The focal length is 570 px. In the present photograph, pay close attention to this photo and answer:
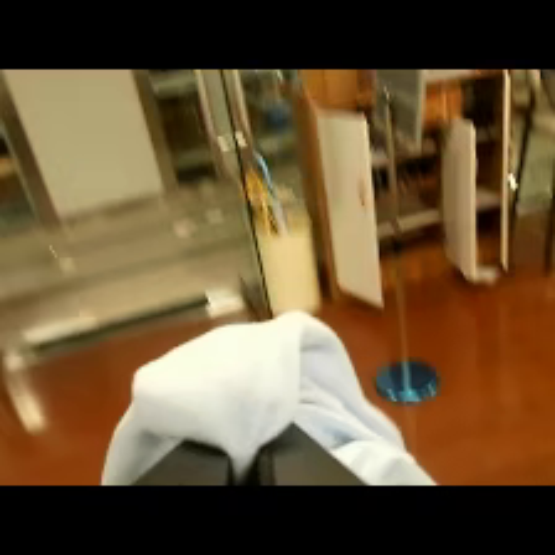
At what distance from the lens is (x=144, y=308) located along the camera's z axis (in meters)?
2.633

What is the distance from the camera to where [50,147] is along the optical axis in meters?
2.848

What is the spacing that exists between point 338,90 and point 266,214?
1.791 feet

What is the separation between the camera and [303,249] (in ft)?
7.786

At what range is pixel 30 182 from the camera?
291.6 centimetres

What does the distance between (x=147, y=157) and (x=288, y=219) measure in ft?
3.392

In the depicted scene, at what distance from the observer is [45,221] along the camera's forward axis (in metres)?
3.037

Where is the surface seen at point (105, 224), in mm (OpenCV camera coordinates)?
(-747, -466, 3130)

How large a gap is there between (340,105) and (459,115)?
508mm

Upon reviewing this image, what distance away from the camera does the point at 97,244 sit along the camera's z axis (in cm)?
312.6

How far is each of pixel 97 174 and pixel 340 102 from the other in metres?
1.358

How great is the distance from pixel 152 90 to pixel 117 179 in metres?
0.487

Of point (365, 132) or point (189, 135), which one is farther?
point (189, 135)

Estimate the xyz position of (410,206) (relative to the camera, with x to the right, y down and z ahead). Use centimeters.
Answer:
(78.6, -47.4, 264.1)

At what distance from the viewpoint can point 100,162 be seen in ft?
9.615

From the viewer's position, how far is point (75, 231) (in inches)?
124.14

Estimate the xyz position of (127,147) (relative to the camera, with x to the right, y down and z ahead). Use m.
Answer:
(-0.583, -0.830, 2.922)

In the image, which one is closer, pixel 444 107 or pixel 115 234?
pixel 444 107

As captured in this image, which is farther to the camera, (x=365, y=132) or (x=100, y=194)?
(x=100, y=194)

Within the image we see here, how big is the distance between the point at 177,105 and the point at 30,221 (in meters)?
0.992

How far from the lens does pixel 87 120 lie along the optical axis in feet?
9.235
